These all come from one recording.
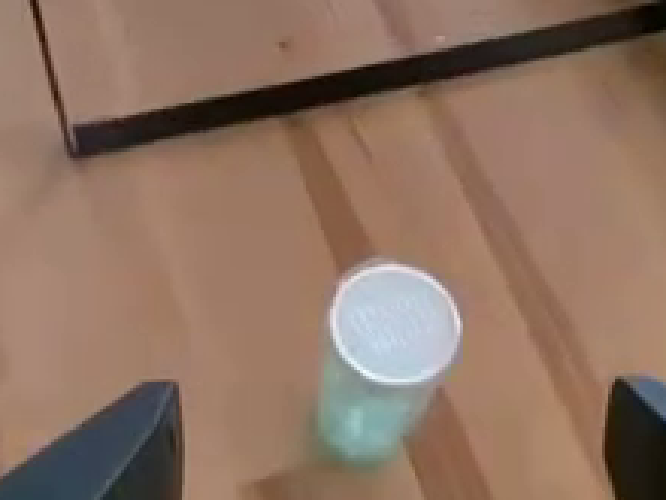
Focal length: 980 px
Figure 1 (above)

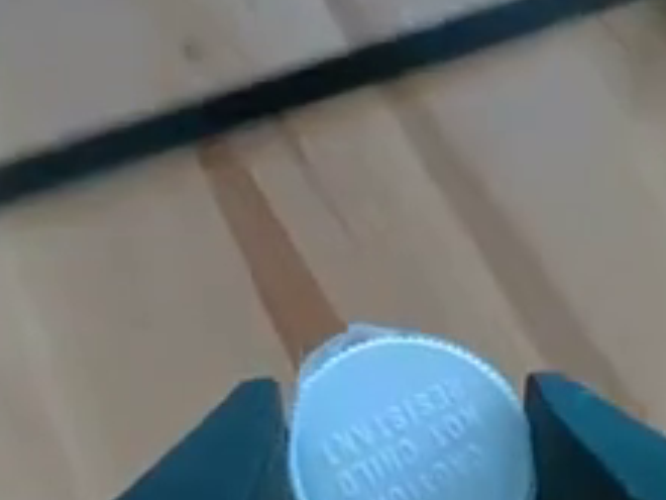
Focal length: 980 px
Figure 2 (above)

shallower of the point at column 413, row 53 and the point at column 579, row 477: the point at column 579, row 477
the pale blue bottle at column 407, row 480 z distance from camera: 97mm
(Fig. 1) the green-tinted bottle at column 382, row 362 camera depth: 190mm
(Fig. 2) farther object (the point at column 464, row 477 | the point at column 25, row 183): the point at column 25, row 183
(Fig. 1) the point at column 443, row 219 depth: 282mm
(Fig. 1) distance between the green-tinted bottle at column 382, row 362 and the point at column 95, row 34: 164mm
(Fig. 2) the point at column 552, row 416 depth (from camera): 94mm
